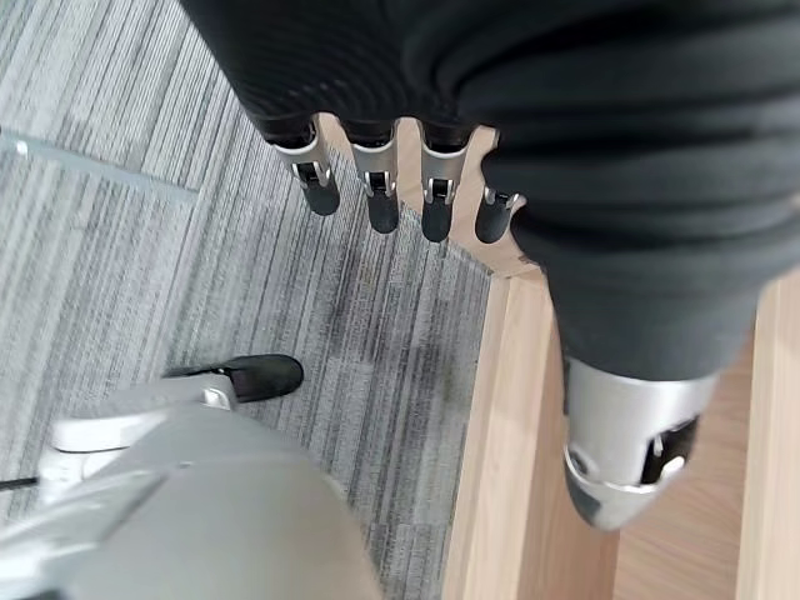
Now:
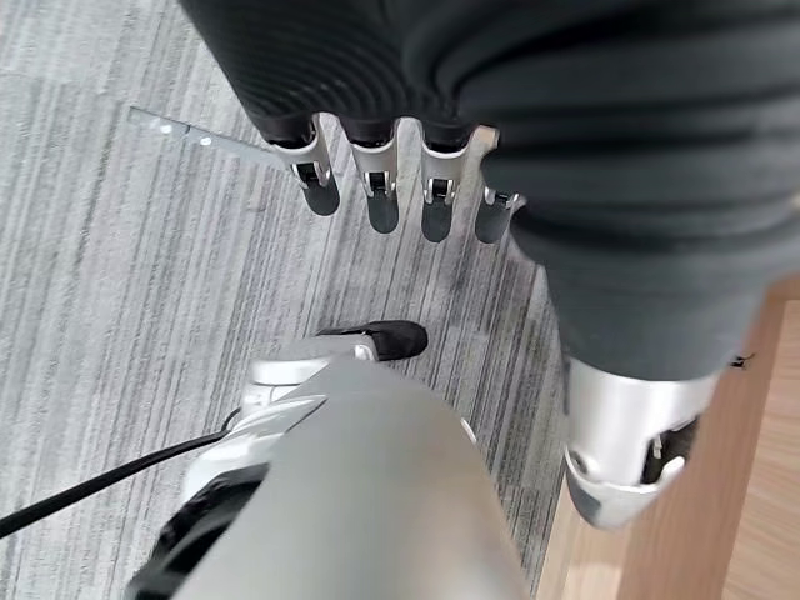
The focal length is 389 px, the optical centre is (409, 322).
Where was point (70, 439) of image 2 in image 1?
out of view
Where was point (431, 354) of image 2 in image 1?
[309, 389]
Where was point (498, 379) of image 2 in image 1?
[384, 410]
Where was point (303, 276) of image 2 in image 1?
[146, 306]
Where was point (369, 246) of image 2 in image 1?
[231, 271]
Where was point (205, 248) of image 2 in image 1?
[13, 274]
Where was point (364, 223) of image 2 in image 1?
[225, 244]
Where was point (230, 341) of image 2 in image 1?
[46, 389]
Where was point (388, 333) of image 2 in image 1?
[254, 369]
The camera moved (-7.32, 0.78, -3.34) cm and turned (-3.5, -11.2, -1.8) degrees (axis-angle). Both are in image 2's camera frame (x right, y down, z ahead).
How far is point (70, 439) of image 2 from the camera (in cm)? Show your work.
In image 1: out of view, so can't triangulate
Depth: about 55.2 cm
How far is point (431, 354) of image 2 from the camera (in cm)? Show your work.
In image 1: (309, 389)
Lens distortion: small
Corrected for the turn = (309, 389) rotated by (3.5, 11.2, 1.8) degrees = (386, 361)
Disparity in x = 386 - 431 = -45 px
Pixels from centre = 386 - 409 = -23 px
Depth = (focal length * move right - pixels from centre * move ahead) / disparity = (389 * (-7.32) - (-23) * (-3.34)) / (-45) = (-2847.48 - 76.82) / (-45) = -2924.3 / (-45) = 65.0 cm
